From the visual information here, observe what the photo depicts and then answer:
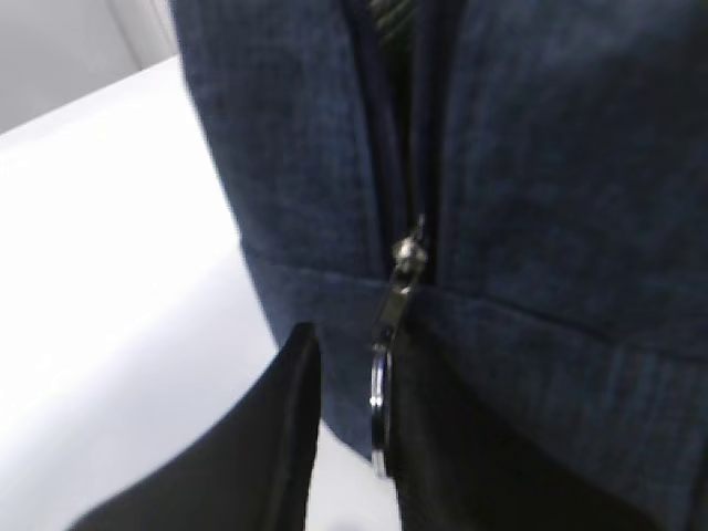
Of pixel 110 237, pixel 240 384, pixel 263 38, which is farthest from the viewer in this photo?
pixel 110 237

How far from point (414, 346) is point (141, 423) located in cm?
18.0

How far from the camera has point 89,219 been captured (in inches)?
15.71

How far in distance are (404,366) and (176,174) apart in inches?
14.44

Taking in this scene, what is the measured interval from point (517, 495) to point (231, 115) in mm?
81

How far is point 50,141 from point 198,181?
0.246m

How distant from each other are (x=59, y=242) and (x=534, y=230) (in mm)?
380

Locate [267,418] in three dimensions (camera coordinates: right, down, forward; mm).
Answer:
(-13, 26, 81)

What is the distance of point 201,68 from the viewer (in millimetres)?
102

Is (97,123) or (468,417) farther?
(97,123)

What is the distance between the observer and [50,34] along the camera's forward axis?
706mm

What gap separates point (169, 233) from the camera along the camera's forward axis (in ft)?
1.173

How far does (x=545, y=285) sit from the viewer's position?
93mm

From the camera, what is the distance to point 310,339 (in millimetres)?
109

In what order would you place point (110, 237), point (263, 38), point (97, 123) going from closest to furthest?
1. point (263, 38)
2. point (110, 237)
3. point (97, 123)

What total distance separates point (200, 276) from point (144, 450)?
0.358 feet

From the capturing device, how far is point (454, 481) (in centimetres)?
6.5

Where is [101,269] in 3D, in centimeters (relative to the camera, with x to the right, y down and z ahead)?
(-16.0, 1.5, 34.4)

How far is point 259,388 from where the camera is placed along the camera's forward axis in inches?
3.54

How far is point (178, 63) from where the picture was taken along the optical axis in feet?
2.184

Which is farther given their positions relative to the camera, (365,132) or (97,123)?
(97,123)

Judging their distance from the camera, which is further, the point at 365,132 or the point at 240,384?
the point at 240,384

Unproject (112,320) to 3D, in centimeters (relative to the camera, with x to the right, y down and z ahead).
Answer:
(-13.4, 4.1, 30.0)
